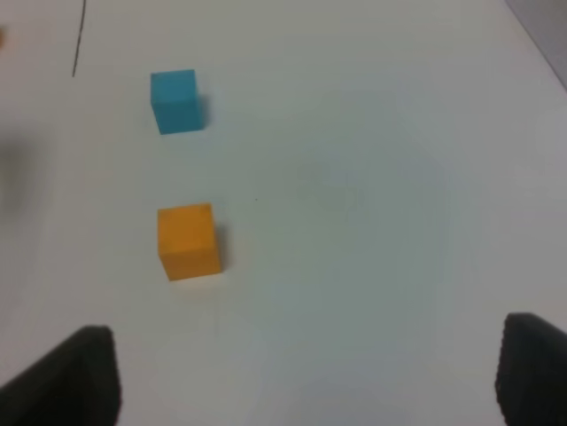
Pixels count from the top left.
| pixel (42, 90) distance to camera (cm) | 55 |
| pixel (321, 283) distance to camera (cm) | 40 |
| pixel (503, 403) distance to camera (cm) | 12 |
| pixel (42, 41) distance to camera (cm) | 60 |
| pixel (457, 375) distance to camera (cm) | 36 |
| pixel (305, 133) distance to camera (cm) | 50 |
